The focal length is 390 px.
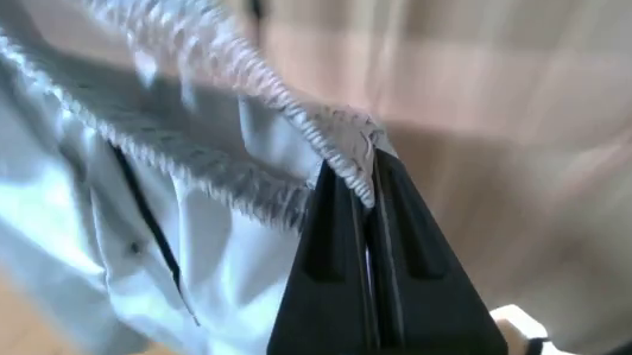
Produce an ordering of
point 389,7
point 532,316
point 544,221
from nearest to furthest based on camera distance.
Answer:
1. point 389,7
2. point 544,221
3. point 532,316

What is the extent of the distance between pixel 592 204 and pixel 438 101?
315 mm

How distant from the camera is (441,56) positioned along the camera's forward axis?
0.595m

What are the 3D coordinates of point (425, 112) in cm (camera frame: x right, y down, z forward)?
(19.4, -11.5, 67.8)

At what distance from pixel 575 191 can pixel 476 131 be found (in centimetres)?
19.7

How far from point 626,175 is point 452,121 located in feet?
0.893

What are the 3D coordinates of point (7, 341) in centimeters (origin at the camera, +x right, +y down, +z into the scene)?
(-84.1, 44.8, 108.8)

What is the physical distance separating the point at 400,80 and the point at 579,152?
301 mm

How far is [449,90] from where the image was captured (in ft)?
2.047

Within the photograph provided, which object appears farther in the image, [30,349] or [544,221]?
[30,349]

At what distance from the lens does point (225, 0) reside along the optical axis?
29.96 inches

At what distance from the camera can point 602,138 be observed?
1.793ft

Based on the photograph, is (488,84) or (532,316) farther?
(532,316)

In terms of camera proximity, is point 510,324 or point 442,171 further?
point 510,324

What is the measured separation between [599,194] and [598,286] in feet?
0.852

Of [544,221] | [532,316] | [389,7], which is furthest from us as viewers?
[532,316]

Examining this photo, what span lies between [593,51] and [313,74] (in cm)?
44.0

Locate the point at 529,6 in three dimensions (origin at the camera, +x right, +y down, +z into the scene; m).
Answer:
(0.259, -0.208, 0.458)

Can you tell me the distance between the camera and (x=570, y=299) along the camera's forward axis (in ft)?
2.747

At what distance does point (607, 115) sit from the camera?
52.2 cm

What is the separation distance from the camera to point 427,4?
0.540 metres

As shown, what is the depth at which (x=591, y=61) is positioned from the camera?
0.485 m

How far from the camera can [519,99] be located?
561mm
